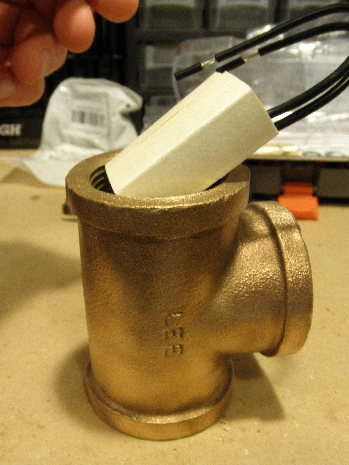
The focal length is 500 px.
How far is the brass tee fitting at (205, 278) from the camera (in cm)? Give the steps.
Edge pixels: (119, 150), (120, 431)
Real size ≈ 9.4 cm
Apparent size = √((120 − 119)² + (431 − 150)²) = 281 px
Distance from the camera = focal length × real size ÷ apparent size = 500 × 9.4 ÷ 281 = 16.7 cm
